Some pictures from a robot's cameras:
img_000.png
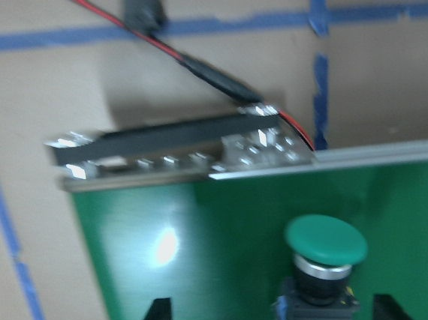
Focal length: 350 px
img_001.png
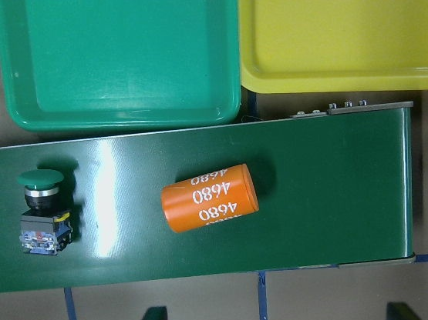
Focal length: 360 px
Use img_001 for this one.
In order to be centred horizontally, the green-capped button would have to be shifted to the right.
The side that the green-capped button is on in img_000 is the right.
